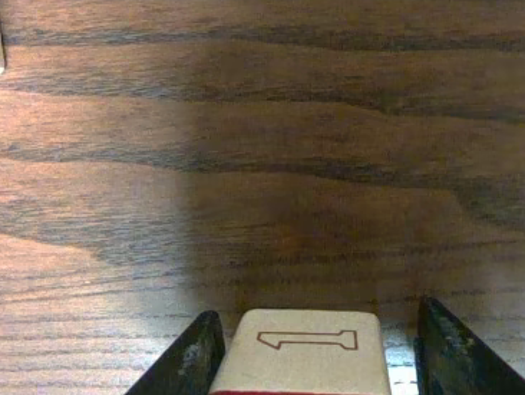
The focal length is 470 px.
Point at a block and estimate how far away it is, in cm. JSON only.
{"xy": [301, 381], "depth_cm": 7.8}
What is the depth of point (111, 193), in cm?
10.1
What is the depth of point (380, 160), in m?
0.095
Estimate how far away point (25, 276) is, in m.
0.105
